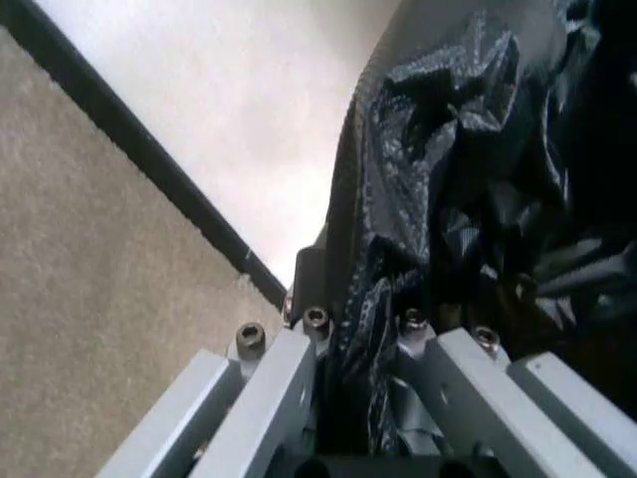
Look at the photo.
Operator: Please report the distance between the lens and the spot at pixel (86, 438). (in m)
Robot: 0.356
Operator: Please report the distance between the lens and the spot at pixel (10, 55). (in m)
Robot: 0.352
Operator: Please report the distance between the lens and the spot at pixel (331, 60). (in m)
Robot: 0.369
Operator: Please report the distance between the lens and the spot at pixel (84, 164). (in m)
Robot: 0.406
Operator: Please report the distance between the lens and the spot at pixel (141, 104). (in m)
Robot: 0.416
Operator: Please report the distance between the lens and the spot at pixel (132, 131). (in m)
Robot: 0.439
